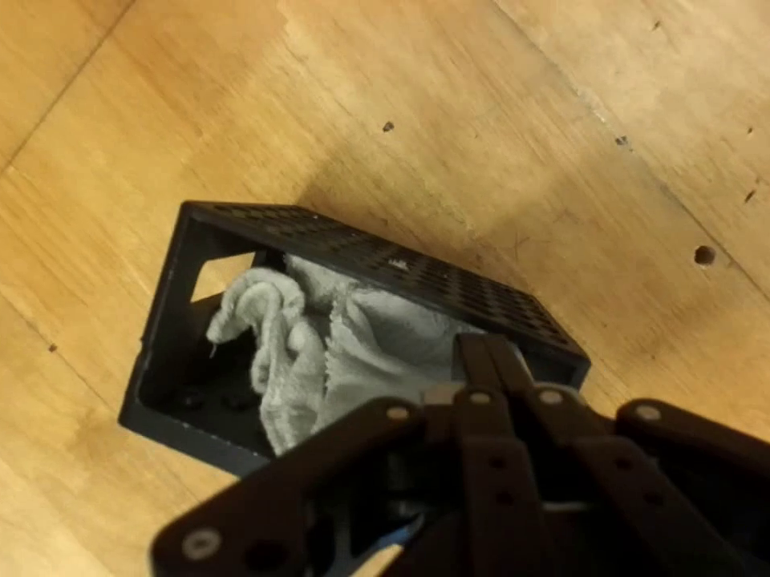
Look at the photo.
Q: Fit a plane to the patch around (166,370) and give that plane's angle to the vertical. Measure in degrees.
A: Around 8 deg
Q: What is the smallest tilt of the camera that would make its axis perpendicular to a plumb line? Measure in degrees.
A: Around 79 deg
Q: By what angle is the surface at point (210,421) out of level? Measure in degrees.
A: Around 86 deg
